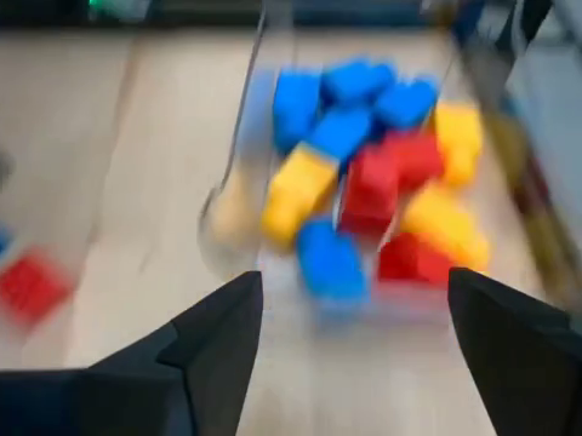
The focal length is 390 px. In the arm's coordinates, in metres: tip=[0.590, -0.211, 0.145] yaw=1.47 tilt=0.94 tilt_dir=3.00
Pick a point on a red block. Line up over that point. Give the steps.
Red block: at (30, 288)
Spot straight below the gripper: (321, 384)
Gap right in the picture: about -0.167 m
Gap up in the picture: about 0.045 m
Picture right, in the arm's axes = (cos(yaw), sin(yaw)) = (cos(1.47), sin(1.47)) = (0.101, 0.995)
Picture up, in the arm's axes = (-sin(yaw), cos(yaw)) = (-0.995, 0.101)
Move = gap right * picture right + gap up * picture up = -0.167 * (0.101, 0.995) + 0.045 * (-0.995, 0.101) = (-0.062, -0.162) m
New position = tip + move = (0.590, -0.211) + (-0.062, -0.162) = (0.528, -0.373) m
Distance to move = sqrt((-0.062)^2 + (-0.162)^2) = 0.173 m
Already lined up (within 0.02 m)? 0.173 >= 0.02, so no
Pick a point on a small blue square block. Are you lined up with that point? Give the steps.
Small blue square block: at (338, 138)
Spot straight below the gripper: (321, 384)
Gap right in the picture: about 0.011 m
Gap up in the picture: about 0.150 m
Picture right, in the arm's axes = (cos(yaw), sin(yaw)) = (cos(1.47), sin(1.47)) = (0.101, 0.995)
Picture up, in the arm's axes = (-sin(yaw), cos(yaw)) = (-0.995, 0.101)
Move = gap right * picture right + gap up * picture up = 0.011 * (0.101, 0.995) + 0.150 * (-0.995, 0.101) = (-0.148, 0.026) m
New position = tip + move = (0.590, -0.211) + (-0.148, 0.026) = (0.442, -0.185) m
Distance to move = sqrt((-0.148)^2 + 0.026^2) = 0.150 m
Lined up (within 0.02 m)? 0.150 >= 0.02, so no
